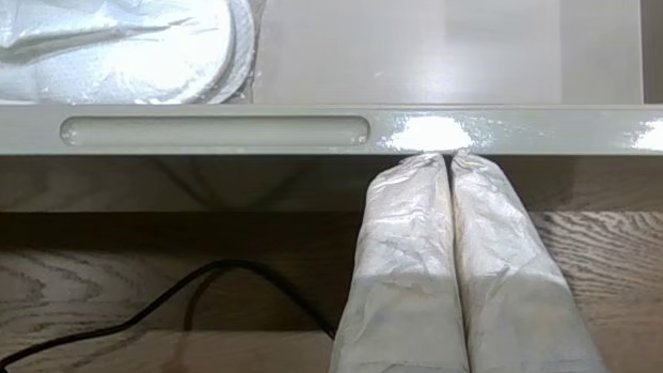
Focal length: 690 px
| direct distance the surface at (189, 301)–the surface at (227, 184) (mm) | 529 |
| the surface at (207, 224) depth (from camera) (mm) | 878 |
| camera-to-surface at (227, 184) distance (mm) | 367 |
| 3D dist the surface at (207, 224) to the surface at (72, 243) (mm) | 171 |
| the surface at (328, 177) or the surface at (129, 33) farther away | surface at (129, 33) |
| the surface at (189, 301) range from camera (mm) | 862 |
| distance from camera to the surface at (110, 131) (mm) | 284 |
| viewer distance to the surface at (72, 243) (mm) | 888 |
